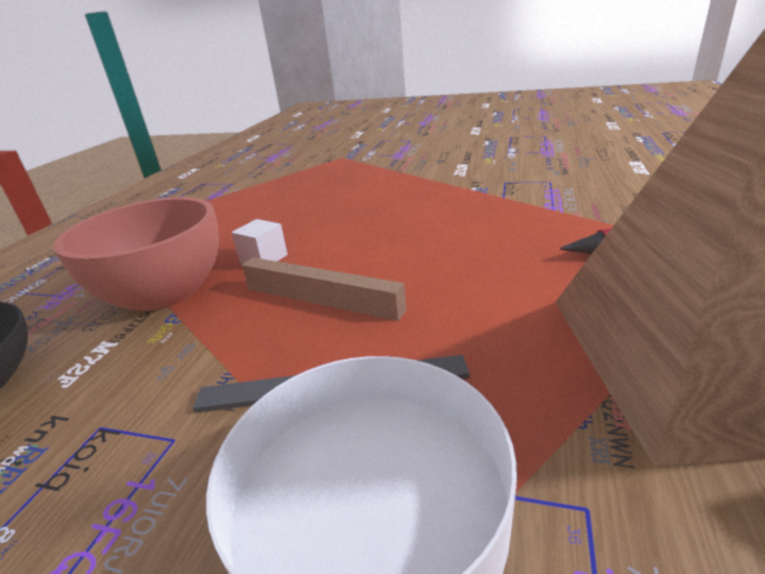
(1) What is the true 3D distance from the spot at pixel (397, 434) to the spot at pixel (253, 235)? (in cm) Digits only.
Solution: 19.9
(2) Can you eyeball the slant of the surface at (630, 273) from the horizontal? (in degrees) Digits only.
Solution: 90
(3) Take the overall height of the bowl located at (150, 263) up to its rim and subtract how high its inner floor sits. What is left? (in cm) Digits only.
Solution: 4.8
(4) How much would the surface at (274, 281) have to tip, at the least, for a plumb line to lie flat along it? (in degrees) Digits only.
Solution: 0
